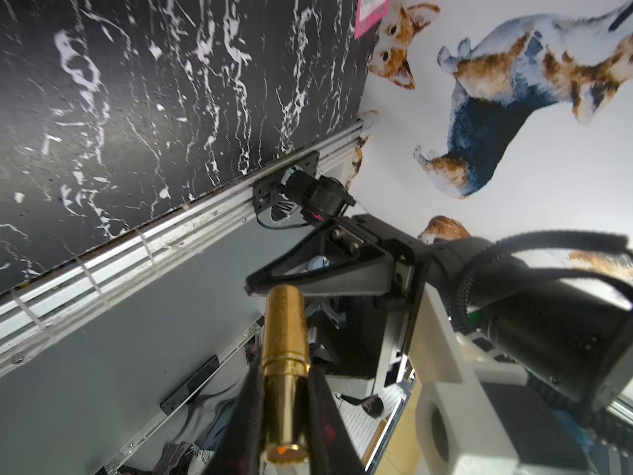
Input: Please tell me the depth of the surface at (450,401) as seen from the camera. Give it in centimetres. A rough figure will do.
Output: Looks like 11 centimetres.
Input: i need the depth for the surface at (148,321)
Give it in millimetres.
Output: Looks like 428 millimetres.
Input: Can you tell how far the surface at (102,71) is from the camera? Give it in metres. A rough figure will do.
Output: It's 0.22 metres away.
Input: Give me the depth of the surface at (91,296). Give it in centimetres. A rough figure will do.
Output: Estimated at 32 centimetres.
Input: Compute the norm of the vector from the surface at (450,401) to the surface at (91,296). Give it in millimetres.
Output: Around 405 millimetres.
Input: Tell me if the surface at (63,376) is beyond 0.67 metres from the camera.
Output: Nope.
